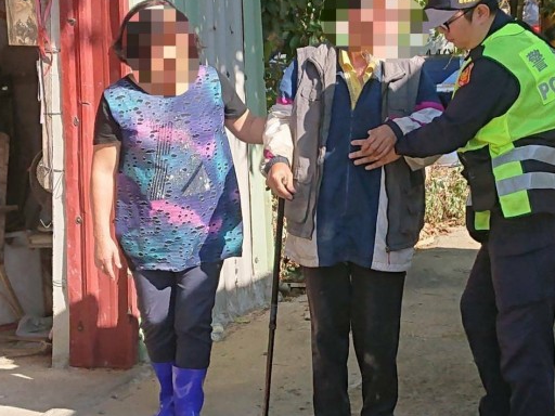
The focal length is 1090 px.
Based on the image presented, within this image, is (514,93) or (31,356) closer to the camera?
(514,93)

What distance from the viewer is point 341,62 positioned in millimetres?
4169

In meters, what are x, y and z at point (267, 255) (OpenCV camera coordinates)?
(-0.06, 0.29, 6.73)

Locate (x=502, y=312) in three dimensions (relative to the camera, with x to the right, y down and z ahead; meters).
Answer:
(0.82, 0.38, 3.96)

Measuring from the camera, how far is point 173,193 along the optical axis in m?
4.40

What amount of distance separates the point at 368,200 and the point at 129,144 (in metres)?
0.98

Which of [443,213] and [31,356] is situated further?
[443,213]

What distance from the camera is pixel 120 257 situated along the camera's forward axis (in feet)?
15.2

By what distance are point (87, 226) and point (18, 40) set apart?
3.32ft

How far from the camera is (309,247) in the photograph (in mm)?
4209

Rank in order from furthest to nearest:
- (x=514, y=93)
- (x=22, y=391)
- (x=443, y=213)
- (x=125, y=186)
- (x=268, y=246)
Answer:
(x=443, y=213) > (x=268, y=246) > (x=22, y=391) > (x=125, y=186) > (x=514, y=93)

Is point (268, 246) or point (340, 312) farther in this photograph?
point (268, 246)

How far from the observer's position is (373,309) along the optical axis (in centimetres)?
427

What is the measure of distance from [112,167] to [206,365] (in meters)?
0.91

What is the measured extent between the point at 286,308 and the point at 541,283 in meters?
2.98

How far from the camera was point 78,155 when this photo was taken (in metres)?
5.44

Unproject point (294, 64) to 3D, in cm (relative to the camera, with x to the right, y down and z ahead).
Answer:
(7, -56, 427)

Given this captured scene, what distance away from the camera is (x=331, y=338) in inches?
172

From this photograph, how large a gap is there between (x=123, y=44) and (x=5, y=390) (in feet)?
6.52

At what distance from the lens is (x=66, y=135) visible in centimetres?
544

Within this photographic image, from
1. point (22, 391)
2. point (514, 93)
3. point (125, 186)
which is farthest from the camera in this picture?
point (22, 391)

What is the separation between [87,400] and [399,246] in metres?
1.82

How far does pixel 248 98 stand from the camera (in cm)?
641
